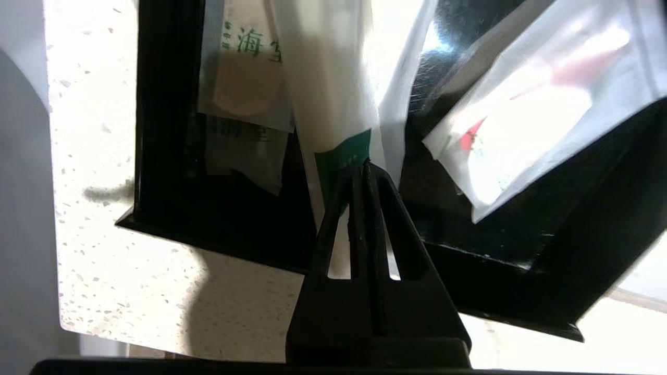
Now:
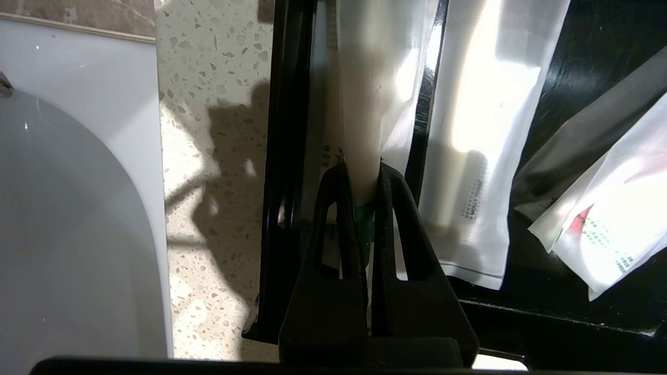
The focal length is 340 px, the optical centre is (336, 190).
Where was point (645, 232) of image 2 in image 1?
[523, 152]
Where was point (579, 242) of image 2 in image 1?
[467, 159]
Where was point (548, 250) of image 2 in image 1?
[435, 159]
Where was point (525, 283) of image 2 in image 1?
[422, 210]
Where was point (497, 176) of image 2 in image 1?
[396, 80]
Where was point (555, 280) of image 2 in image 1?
[450, 209]
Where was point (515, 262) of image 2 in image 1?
[414, 187]
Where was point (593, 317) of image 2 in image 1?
[480, 249]
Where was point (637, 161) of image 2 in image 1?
[521, 75]
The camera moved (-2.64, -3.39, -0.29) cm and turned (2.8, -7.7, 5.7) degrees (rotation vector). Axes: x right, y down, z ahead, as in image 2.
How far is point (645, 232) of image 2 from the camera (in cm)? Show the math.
Match in image 1: (523, 152)
Lens distortion: small
Corrected for the turn = (523, 152) rotated by (-2.8, 7.7, -5.7) degrees = (582, 144)
Parallax in y = 144 - 232 = -88 px
Pixels from centre = 144 - 190 = -46 px
Depth = (focal length * move down - pixels from centre * move ahead) / parallax = (340 * (-3.39) - (-46) * (-0.29)) / (-88) = (-1152.6 - 13.34) / (-88) = -1165.94 / (-88) = 13.2 cm
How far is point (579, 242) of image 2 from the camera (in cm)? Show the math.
Match in image 1: (467, 159)
Lens distortion: small
Corrected for the turn = (467, 159) rotated by (-2.8, 7.7, -5.7) degrees = (519, 158)
Parallax in y = 158 - 242 = -84 px
Pixels from centre = 158 - 190 = -32 px
Depth = (focal length * move down - pixels from centre * move ahead) / parallax = (340 * (-3.39) - (-32) * (-0.29)) / (-84) = (-1152.6 - 9.28) / (-84) = -1161.88 / (-84) = 13.8 cm
